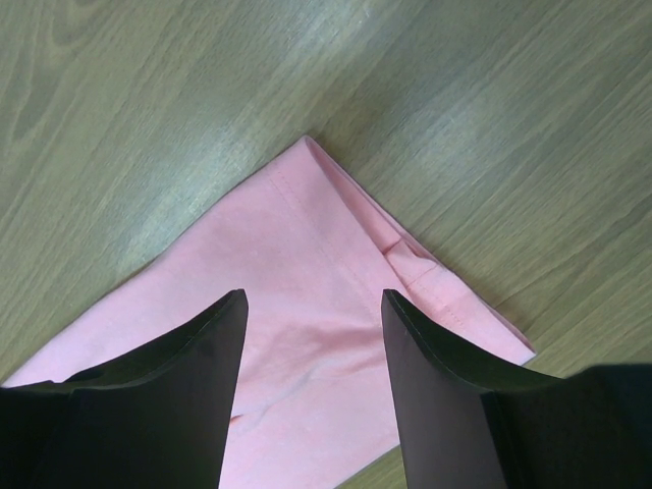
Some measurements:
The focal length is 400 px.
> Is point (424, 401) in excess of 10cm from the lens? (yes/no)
No.
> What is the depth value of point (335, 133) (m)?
About 0.210m.
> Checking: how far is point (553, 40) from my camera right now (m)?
0.190m, roughly.
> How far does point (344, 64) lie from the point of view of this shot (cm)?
The camera is 19.6cm from point (344, 64).
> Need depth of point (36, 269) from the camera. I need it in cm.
Around 24.5cm.
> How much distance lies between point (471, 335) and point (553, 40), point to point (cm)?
The distance is about 16.9cm.
